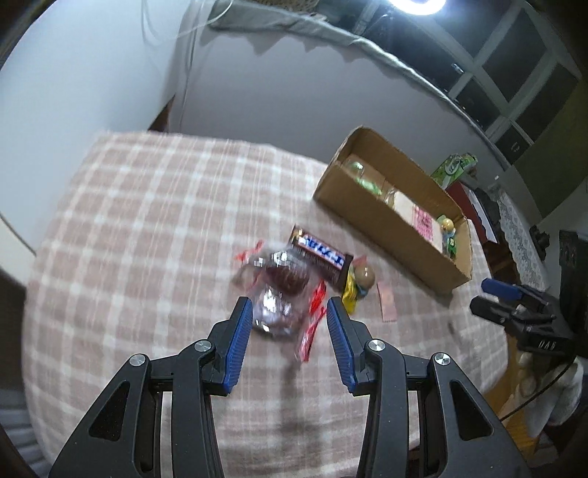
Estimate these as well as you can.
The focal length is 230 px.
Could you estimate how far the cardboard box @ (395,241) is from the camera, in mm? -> 262 mm
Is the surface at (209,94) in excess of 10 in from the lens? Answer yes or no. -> yes
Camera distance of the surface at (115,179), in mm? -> 199 mm
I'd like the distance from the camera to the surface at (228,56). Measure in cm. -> 45.1 cm
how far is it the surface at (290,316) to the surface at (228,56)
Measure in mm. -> 667 mm
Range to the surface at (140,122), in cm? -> 37.1 cm
